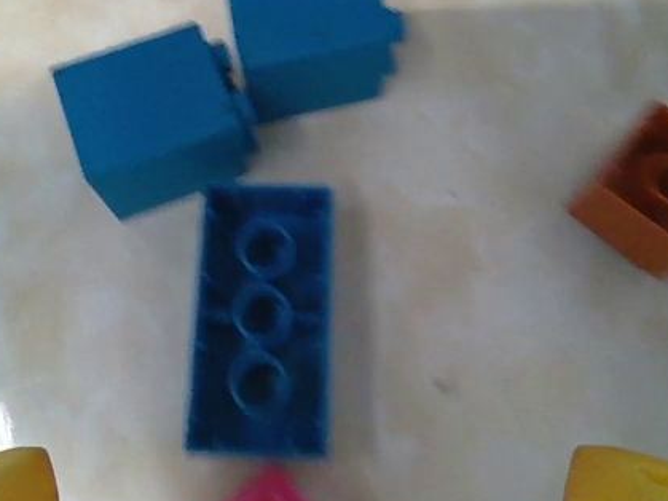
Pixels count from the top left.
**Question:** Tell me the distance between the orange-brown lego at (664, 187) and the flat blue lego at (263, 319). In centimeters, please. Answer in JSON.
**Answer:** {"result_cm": 10.9}

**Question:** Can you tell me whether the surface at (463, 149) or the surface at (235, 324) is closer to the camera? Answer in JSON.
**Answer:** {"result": "surface at (235, 324)"}

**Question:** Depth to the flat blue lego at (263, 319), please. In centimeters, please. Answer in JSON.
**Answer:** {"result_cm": 14.9}

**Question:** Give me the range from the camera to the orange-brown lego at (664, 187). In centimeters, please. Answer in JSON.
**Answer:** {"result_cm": 16.5}

